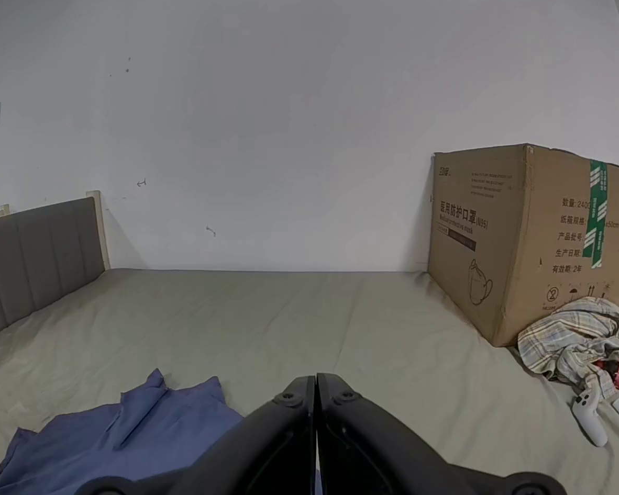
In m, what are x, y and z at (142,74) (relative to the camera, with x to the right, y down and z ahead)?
(-0.756, -0.774, 1.054)

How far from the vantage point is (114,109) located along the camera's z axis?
3.604ft

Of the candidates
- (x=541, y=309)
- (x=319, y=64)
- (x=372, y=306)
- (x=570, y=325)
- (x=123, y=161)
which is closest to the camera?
(x=570, y=325)

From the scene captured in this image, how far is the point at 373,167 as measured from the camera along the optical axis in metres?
1.122

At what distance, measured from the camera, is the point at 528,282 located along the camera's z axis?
22.61 inches

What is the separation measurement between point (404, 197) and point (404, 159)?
152mm

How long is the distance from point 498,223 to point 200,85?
1.186 meters

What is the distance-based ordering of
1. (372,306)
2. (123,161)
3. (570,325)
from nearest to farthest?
(570,325), (372,306), (123,161)

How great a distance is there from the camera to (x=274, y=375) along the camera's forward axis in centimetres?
57.1

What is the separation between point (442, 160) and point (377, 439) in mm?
1128

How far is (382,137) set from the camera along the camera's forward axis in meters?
1.090

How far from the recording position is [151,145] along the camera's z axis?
1.139 meters

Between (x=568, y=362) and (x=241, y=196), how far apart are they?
1189 mm

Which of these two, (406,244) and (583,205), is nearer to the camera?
(583,205)

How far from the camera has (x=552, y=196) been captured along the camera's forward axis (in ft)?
1.705

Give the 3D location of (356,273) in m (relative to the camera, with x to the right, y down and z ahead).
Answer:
(0.189, 0.104, 1.176)

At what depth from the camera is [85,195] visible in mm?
1202

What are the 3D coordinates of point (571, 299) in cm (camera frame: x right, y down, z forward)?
(68.7, 13.7, 57.2)

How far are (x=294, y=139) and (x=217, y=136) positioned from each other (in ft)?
1.031

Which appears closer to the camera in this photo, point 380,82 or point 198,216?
point 380,82

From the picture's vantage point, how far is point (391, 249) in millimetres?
1201

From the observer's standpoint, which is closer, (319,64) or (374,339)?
(374,339)

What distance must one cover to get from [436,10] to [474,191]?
852 mm
